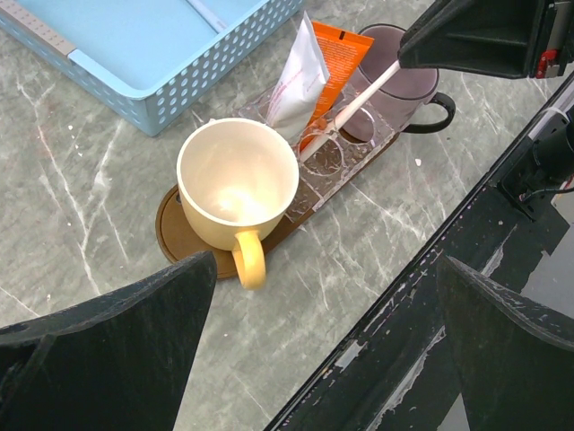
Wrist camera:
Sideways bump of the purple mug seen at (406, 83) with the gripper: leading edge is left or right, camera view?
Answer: Right
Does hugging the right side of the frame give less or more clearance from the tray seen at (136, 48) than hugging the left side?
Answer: More
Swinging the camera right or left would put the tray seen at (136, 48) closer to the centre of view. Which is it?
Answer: Left
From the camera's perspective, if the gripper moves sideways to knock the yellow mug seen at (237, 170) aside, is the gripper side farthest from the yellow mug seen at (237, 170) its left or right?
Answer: Right
